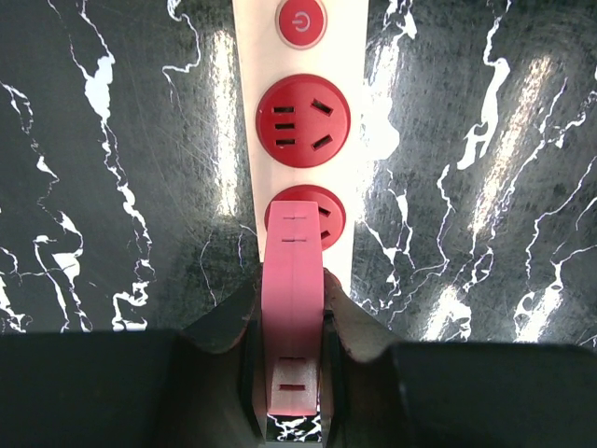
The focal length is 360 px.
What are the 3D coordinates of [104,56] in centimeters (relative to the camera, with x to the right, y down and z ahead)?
(-8.3, -7.2, 15.3)

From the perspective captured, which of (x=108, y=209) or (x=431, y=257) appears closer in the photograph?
(x=108, y=209)

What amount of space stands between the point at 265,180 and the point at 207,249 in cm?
7.2

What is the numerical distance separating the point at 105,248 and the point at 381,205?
0.514 ft

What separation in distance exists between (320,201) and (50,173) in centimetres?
13.7

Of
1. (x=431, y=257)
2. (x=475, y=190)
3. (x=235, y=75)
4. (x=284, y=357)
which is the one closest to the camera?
(x=284, y=357)

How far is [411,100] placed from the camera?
16.6 centimetres

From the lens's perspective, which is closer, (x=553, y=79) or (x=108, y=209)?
(x=553, y=79)

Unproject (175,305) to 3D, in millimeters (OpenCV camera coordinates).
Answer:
(-79, 50, 232)

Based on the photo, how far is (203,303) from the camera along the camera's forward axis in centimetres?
23.2

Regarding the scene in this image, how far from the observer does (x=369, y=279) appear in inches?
8.85

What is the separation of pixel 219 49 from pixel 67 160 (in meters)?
0.094

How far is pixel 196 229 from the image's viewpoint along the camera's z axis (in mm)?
201

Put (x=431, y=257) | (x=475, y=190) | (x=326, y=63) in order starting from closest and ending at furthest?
(x=326, y=63)
(x=475, y=190)
(x=431, y=257)

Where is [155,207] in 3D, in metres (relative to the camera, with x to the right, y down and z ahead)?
(-0.077, -0.011, 0.193)

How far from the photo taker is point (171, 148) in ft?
0.576

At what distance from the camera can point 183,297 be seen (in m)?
0.228

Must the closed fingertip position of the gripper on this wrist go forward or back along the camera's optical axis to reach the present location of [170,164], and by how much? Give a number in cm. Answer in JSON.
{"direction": "forward", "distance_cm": 3.1}

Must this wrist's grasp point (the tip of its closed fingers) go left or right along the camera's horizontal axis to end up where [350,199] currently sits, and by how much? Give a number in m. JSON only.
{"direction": "right", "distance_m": 0.025}

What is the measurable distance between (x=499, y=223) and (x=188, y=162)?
0.565ft

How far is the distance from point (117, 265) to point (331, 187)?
0.138m

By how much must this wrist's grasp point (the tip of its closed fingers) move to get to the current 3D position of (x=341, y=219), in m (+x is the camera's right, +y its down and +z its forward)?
(0.021, -0.023, 0.015)

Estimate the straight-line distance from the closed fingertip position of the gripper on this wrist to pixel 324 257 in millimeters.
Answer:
38

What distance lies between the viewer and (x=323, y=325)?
98 millimetres

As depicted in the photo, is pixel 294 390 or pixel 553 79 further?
pixel 553 79

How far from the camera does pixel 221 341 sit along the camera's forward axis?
0.239 ft

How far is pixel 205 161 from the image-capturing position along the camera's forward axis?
179 millimetres
